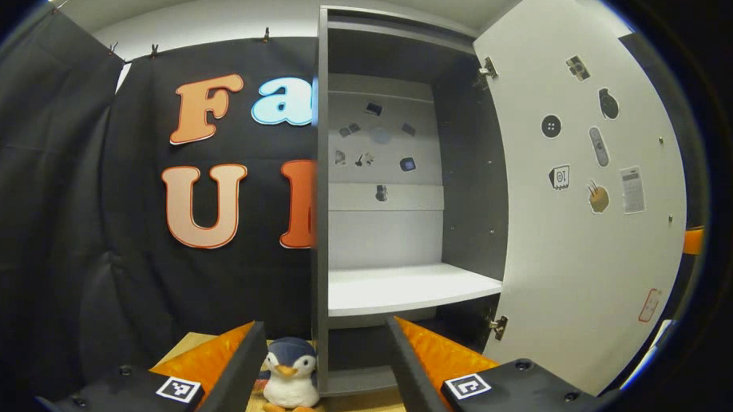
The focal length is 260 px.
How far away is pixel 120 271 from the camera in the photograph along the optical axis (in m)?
0.533

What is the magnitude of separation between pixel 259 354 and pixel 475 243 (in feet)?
1.753

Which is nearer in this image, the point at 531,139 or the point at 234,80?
the point at 531,139

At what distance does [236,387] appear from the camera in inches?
2.84

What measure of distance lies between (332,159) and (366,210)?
174 millimetres

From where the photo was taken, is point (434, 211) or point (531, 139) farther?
point (434, 211)

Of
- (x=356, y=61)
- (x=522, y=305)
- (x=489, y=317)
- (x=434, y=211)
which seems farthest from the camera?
(x=434, y=211)

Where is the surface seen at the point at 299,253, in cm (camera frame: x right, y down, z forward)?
(-19.9, 16.4, 73.1)

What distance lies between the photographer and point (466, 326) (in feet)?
1.656

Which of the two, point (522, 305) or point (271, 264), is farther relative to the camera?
point (271, 264)

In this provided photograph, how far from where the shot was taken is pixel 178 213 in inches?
25.59

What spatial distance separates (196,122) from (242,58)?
36.4 centimetres

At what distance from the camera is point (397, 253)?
2.177 feet

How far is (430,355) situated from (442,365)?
0.010m

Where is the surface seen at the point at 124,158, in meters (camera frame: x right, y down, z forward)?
(-0.881, -0.211, 0.600)

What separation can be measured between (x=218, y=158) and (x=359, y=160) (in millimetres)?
461

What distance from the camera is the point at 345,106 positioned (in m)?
0.656

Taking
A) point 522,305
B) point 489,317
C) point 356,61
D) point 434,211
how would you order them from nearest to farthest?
point 522,305 → point 489,317 → point 356,61 → point 434,211

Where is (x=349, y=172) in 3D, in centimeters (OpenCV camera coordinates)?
(-4.3, -9.7, 64.9)

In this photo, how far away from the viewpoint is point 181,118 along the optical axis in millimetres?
678

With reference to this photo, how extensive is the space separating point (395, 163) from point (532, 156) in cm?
38.0

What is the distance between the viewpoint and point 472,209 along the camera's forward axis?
56.9 cm

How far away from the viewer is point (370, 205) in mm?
641
